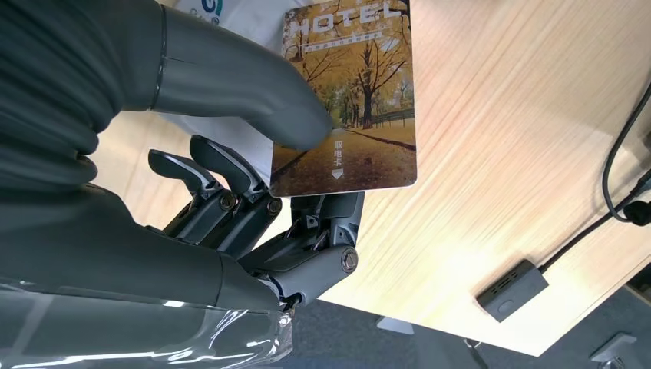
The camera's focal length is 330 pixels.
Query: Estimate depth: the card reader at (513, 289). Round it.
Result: 39 cm from the camera.
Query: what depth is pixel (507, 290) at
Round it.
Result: The camera is 39 cm from pixel (507, 290).
